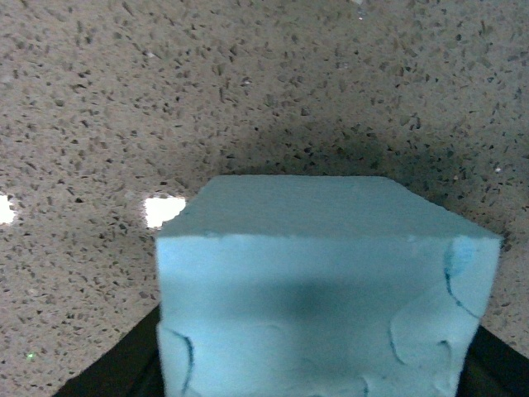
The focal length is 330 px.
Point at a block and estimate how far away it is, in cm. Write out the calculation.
Location: (307, 285)
Opposite edges: (160, 286), (491, 286)
Size in the image = 491 - 160 = 331 px
True size ≈ 5.5 cm
Distance from the camera = focal length × true size / size in the image = 330 × 5.5 / 331 = 5.5 cm
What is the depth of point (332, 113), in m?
0.101
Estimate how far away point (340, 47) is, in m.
0.097
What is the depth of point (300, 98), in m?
0.100
